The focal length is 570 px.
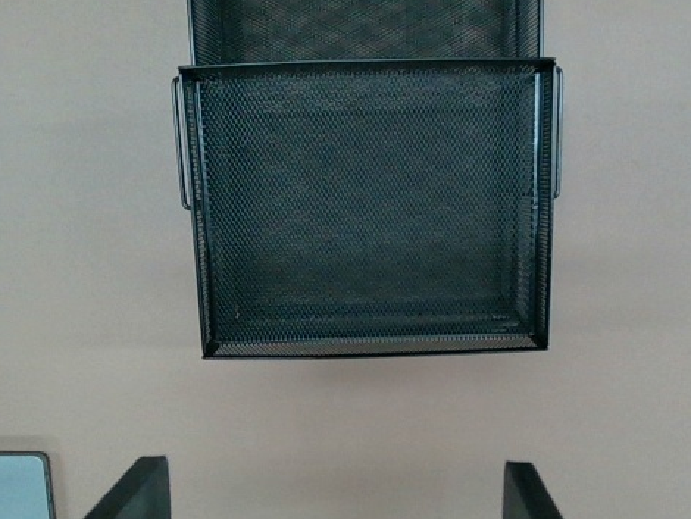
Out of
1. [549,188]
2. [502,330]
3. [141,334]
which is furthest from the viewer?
[141,334]

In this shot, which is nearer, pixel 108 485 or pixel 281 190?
pixel 281 190

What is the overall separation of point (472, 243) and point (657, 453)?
0.297 meters

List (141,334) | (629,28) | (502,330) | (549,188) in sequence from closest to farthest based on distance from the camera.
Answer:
(549,188)
(502,330)
(629,28)
(141,334)

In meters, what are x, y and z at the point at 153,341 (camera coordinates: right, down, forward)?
(-0.188, 0.081, 0.569)

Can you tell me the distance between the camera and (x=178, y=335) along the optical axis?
0.567m

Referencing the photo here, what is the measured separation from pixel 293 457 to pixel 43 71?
43.7 centimetres

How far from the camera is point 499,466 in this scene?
57.4 cm

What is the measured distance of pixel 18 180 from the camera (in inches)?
21.61

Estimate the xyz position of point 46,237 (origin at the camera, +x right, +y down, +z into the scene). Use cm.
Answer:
(-28.4, -2.1, 55.7)

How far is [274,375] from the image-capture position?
56.9 cm

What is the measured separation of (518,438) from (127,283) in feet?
1.373

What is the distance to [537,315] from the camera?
0.417 meters

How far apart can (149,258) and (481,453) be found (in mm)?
384

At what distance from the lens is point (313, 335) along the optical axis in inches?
16.84

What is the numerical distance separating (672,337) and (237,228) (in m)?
0.433

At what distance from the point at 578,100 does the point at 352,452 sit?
0.407 metres

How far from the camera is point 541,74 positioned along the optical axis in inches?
14.97

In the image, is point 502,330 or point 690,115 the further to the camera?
point 690,115

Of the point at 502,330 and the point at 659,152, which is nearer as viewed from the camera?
the point at 502,330

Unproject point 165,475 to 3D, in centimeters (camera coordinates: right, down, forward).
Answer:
(-4.8, 5.8, 15.5)

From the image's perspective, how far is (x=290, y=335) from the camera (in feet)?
1.406

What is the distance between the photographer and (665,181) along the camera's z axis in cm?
52.2
